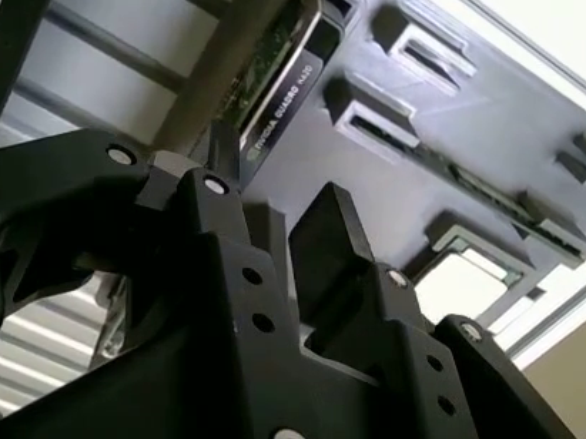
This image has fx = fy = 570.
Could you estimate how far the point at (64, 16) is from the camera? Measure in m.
0.229 metres

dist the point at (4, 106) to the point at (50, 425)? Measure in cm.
20.9 centimetres

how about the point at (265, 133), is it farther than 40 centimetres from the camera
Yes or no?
no

